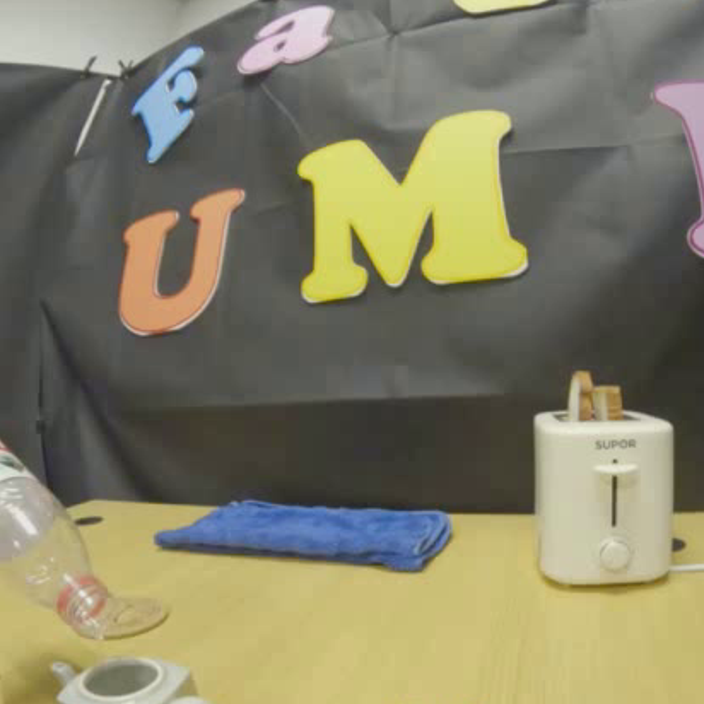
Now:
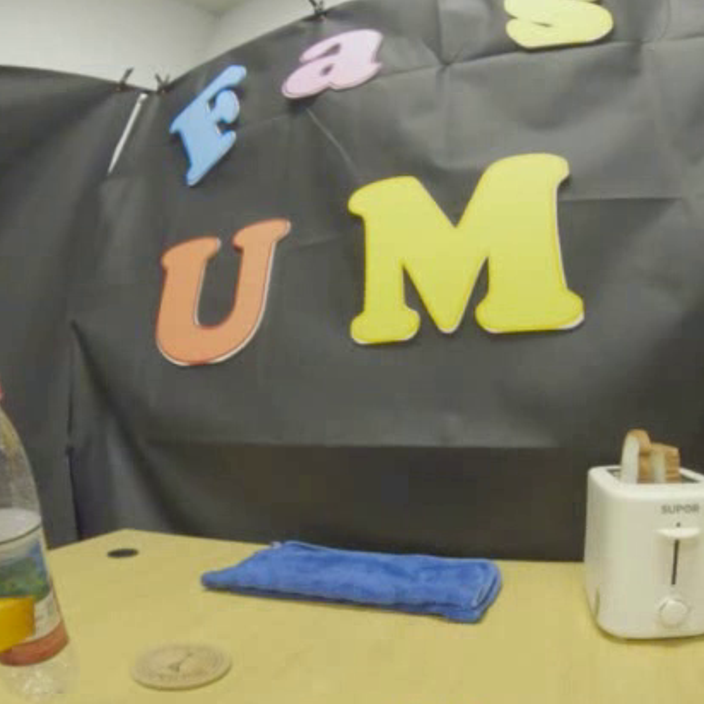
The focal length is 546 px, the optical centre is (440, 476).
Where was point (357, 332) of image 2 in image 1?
[308, 291]
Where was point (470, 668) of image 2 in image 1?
[410, 618]
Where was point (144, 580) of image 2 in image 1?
[103, 543]
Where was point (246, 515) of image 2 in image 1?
[207, 478]
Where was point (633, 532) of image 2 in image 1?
[569, 470]
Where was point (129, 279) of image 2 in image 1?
[93, 256]
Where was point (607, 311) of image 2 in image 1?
[551, 258]
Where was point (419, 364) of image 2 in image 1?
[368, 319]
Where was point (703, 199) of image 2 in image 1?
[646, 145]
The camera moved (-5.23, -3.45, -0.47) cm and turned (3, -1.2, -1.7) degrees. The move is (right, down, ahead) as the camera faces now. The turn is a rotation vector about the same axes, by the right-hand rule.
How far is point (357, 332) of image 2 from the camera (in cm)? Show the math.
In image 1: (308, 291)
Lens distortion: too large to triangulate
Estimated depth ≈ 82.7 cm
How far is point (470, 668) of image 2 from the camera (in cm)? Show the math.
In image 1: (410, 618)
Lens distortion: too large to triangulate
Estimated depth ≈ 44.6 cm
